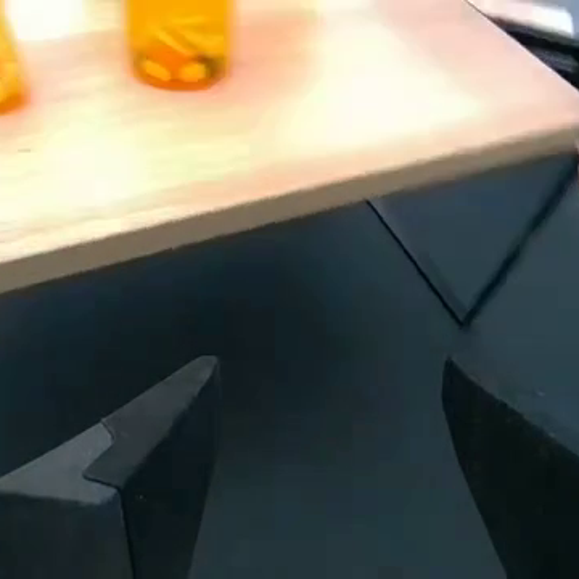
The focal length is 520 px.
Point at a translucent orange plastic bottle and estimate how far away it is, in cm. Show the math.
Position in the image: (180, 29)
Endpoints: (129, 45), (229, 45)
Span in the image = 229 - 129 = 100 px
Physical span ~ 3.5 cm
Depth = focal length * physical span / span in the image = 520 * 3.5 / 100 = 18.2 cm
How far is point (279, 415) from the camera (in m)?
0.276
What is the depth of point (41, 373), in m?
0.275
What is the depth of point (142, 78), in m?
0.189
